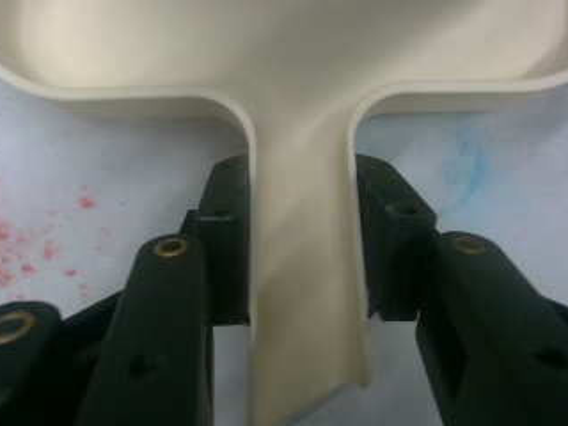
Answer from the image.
1. What's the distance to point 274,300 from the camera position? Roughly is fine. Say it as you would aloud.
One hundred millimetres.
2. Quick one: depth of point 7,229? Roughly is fine. Say it as you would aloud.
One hundred fourteen millimetres.
3. How far away from the viewer does point 185,258 sit? Roughly is fine. Say it as you would aloud.
Sixty-nine millimetres.
4. So how far away from us is point 526,362 in this picture? Roughly is fine. Say it as you would aloud.
Fifty millimetres.
5. I wonder if point 437,350 is further away from the camera than point 55,251. (Y/N)
N.
6. What distance is there between point 185,258 and point 437,350? Roughly is fine. Say it as you would aloud.
Forty-nine millimetres.
